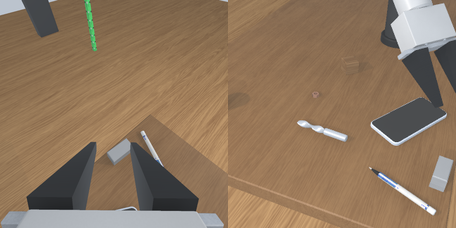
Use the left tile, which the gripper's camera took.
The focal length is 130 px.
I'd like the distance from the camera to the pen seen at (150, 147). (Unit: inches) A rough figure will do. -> 11 in.
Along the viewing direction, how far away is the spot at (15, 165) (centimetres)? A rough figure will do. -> 103 cm.
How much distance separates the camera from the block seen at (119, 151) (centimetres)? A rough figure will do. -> 25 cm.
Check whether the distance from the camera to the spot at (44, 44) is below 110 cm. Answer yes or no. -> No.
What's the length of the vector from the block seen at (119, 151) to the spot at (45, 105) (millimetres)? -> 1363 mm.
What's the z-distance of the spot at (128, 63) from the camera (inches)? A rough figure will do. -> 69 in.
